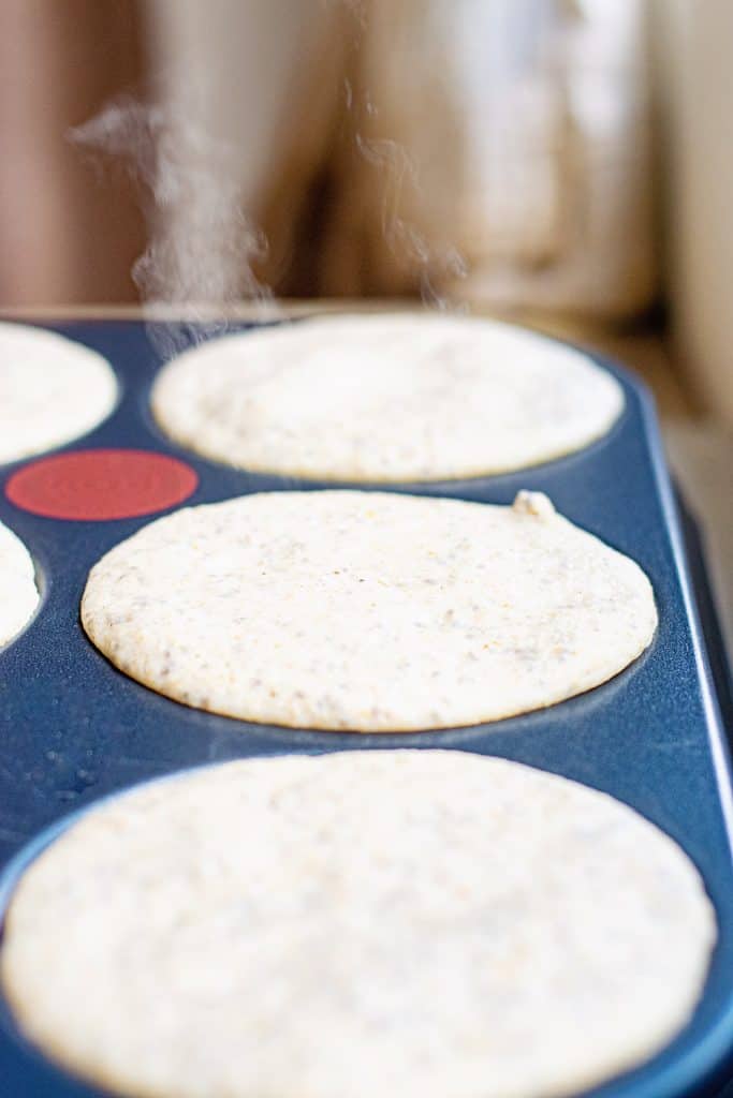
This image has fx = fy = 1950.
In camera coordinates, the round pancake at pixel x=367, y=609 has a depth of 35.0 centimeters.
